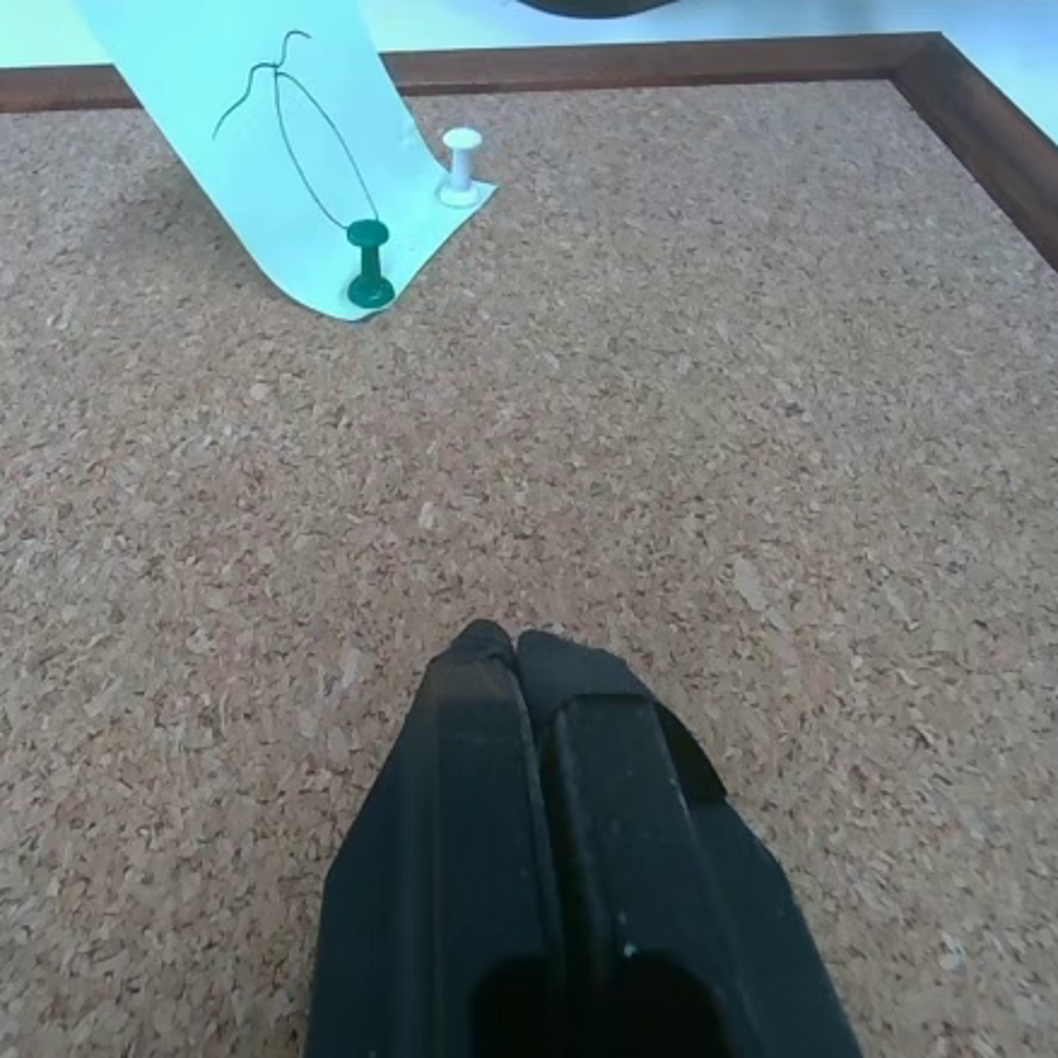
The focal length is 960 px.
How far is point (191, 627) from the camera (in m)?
0.115
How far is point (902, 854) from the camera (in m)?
0.096
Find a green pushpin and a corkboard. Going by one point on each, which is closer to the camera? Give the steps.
Green pushpin: pixel (372, 290), depth ≈ 15.8 cm
Corkboard: pixel (78, 553), depth ≈ 12.3 cm
Depths: 12.3 < 15.8
Closer: corkboard
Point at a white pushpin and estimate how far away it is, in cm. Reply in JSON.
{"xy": [459, 191], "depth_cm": 17.7}
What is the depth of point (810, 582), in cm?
11.8
